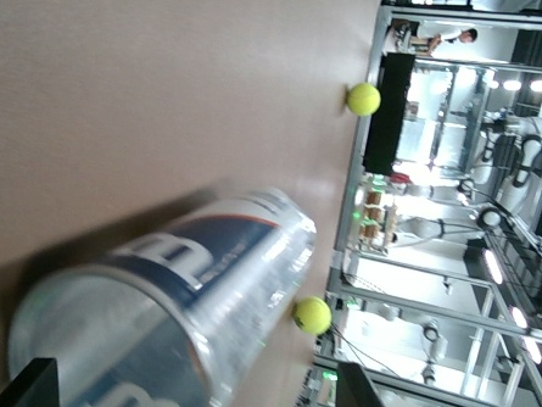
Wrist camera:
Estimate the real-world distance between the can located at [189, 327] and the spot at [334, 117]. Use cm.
77.9 cm
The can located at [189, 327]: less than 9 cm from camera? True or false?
false
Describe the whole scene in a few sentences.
The view is turned sideways and shows a plain tan surface with a shiny cylindrical container, marked with blue and white, close to the camera, and two yellow-green balls near the surface's edge. Dark gripper fingertips show along the bottom of the picture. Beyond the surface is a bright lab-like space with metal framing, white robot arms and a person in the background.
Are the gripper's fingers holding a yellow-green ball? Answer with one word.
No
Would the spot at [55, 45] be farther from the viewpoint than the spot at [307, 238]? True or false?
false
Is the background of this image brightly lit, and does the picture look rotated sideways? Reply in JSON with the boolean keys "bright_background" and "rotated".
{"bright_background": true, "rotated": true}
